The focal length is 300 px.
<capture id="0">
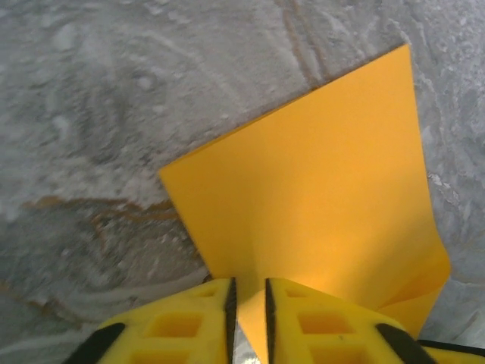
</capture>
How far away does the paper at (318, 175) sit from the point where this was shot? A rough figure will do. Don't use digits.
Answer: Ten centimetres.
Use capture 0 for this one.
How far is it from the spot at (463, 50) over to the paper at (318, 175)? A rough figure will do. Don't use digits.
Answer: Eight centimetres.
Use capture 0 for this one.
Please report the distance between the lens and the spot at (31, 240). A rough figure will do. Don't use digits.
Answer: Seven centimetres.
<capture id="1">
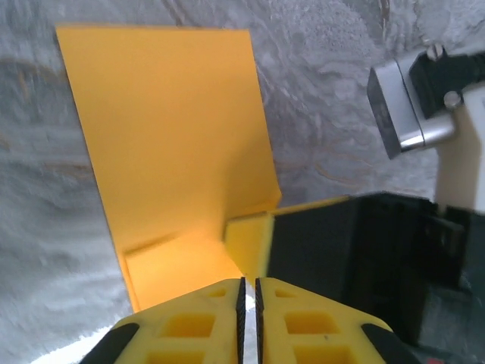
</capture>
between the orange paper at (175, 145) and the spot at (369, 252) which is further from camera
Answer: The orange paper at (175, 145).
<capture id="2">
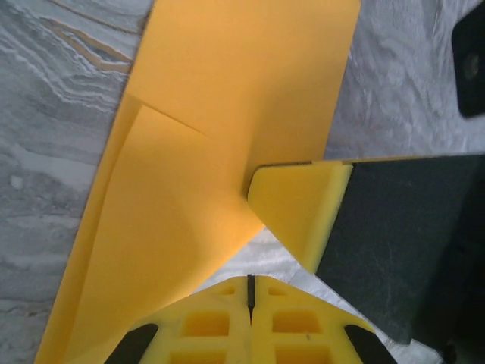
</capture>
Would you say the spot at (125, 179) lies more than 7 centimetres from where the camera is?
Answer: Yes.
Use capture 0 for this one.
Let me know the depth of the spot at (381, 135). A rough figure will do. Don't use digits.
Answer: Eleven centimetres.
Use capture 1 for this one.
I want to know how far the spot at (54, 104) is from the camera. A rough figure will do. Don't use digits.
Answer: Twelve centimetres.
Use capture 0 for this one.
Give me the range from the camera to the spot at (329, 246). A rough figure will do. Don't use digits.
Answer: Eleven centimetres.
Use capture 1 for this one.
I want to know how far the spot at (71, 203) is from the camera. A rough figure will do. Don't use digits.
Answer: Twelve centimetres.
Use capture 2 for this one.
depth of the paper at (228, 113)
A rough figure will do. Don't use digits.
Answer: Eleven centimetres.
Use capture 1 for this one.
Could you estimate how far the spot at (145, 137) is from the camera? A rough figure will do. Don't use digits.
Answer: Fourteen centimetres.
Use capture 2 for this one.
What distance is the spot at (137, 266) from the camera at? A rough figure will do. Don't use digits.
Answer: Nine centimetres.
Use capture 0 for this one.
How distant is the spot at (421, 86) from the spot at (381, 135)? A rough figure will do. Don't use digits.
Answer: Three centimetres.
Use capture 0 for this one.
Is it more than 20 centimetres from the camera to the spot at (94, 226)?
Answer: No.
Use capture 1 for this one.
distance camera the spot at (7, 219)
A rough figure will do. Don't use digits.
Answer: Eleven centimetres.
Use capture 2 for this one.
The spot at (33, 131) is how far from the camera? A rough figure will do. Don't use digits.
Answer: Seven centimetres.
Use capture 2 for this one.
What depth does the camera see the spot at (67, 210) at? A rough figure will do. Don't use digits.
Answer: Eight centimetres.
